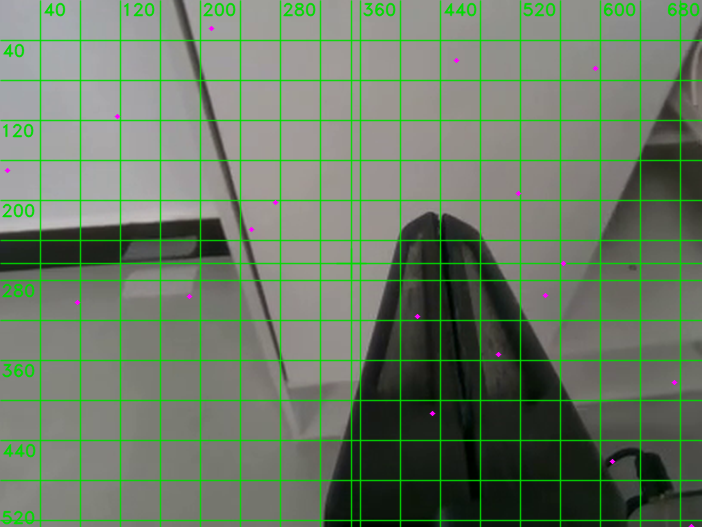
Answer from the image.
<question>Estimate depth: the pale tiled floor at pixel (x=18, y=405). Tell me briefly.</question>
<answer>The camera is 56.0 centimetres from the pale tiled floor at pixel (x=18, y=405).</answer>
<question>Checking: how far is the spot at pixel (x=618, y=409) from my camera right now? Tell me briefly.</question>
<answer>Roughly 53.9 centimetres.</answer>
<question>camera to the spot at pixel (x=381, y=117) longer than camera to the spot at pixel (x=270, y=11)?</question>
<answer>yes</answer>
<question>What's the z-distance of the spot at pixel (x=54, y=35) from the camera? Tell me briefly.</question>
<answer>47.8 centimetres from the camera.</answer>
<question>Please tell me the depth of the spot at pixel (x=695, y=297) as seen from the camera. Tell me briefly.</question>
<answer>Approximately 48.6 centimetres.</answer>
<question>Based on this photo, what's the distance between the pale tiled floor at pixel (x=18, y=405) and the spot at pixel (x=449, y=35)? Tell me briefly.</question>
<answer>I'd say 53.1 centimetres.</answer>
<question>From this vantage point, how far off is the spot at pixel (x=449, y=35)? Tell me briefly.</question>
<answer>I'd say 25.2 centimetres.</answer>
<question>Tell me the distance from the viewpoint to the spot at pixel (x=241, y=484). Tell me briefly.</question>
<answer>I'd say 50.7 centimetres.</answer>
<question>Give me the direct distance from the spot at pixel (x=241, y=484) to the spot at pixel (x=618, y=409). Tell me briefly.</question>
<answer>Roughly 36.7 centimetres.</answer>
